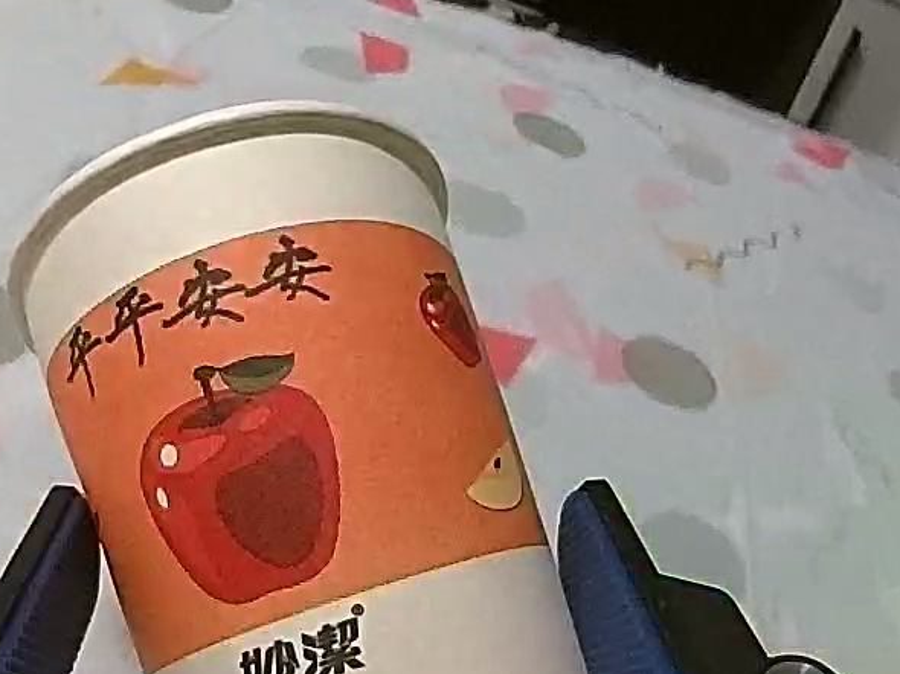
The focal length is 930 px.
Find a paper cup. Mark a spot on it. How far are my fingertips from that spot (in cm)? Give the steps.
Where the fingertips would meet: pixel (326, 518), depth ~ 13.1 cm
Paper cup: pixel (244, 305), depth ~ 9.7 cm
Ahead = object depth - fingertip depth = 9.7 - 13.1 = -3.4 cm
Right of the fingertips ~ -0.8 cm
Down from the fingertips ~ -3.2 cm
Distance = sqrt(ahead**2 + right**2 + down**2) = sqrt((-3.4)**2 + (-0.8)**2 + (-3.2)**2) = 4.7 cm
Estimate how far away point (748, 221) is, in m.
0.358
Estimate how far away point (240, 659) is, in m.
0.087
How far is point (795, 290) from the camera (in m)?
0.327
